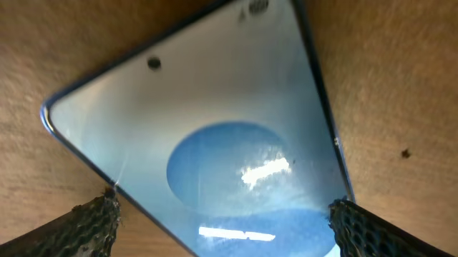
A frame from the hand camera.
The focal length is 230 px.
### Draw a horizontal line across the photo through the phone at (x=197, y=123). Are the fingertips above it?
no

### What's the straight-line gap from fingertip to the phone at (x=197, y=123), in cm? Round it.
4

